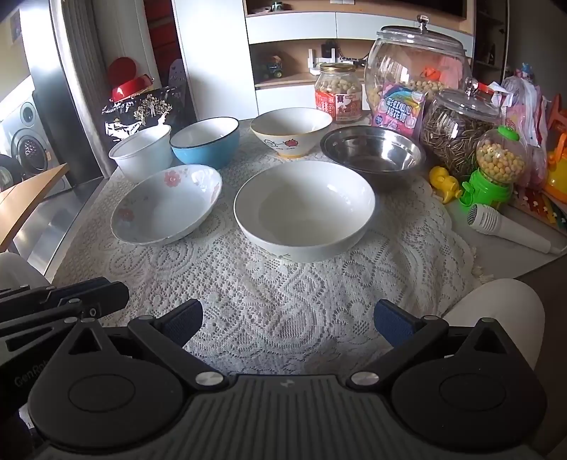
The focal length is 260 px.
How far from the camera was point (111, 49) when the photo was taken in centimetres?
107.4

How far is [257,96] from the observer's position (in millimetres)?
1641

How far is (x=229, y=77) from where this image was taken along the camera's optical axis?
150.9 cm

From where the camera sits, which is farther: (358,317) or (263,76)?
(263,76)

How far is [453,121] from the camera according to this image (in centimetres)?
33.7

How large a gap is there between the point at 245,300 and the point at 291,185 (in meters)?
0.166

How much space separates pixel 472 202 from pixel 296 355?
13.29 inches

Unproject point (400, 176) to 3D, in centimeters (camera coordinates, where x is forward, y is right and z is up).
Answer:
(34.0, 15.9, 8.8)

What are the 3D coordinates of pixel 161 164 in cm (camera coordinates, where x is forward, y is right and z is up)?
(48.0, -25.7, 15.1)

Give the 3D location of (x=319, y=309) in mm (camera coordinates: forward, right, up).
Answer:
(263, 33, -72)

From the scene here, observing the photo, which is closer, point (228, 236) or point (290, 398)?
point (290, 398)

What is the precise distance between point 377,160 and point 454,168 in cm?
13.9

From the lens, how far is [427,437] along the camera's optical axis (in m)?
0.034

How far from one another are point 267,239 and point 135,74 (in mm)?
1673

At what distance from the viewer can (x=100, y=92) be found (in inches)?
44.65

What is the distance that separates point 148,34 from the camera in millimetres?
1189

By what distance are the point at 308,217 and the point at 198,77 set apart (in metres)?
1.677

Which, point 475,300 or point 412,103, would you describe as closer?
point 475,300

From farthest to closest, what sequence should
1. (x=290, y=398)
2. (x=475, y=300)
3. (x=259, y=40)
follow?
1. (x=259, y=40)
2. (x=475, y=300)
3. (x=290, y=398)

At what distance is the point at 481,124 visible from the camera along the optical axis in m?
0.309

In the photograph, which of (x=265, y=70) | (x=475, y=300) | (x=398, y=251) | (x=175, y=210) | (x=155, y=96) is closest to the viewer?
(x=475, y=300)

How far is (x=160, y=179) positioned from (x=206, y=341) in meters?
0.310

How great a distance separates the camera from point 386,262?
29.2 cm
